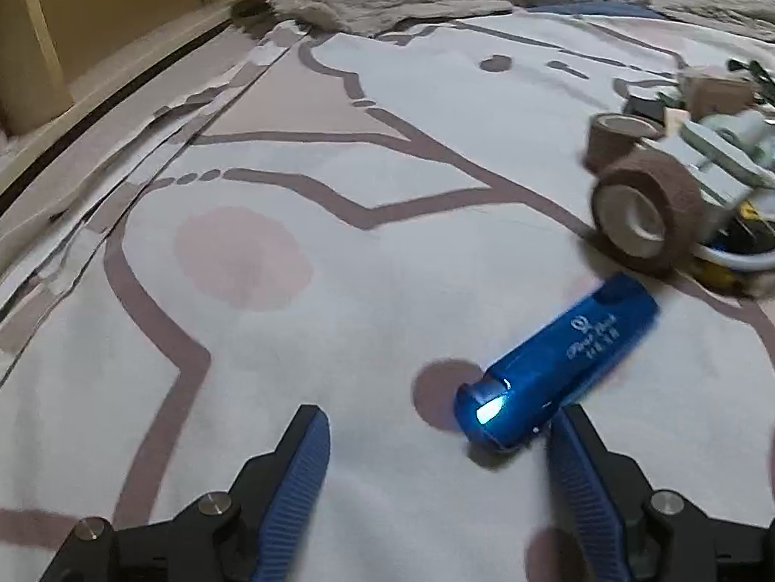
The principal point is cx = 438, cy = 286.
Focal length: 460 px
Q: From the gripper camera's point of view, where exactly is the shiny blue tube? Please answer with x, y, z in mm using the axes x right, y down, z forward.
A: (16, 28, 113)
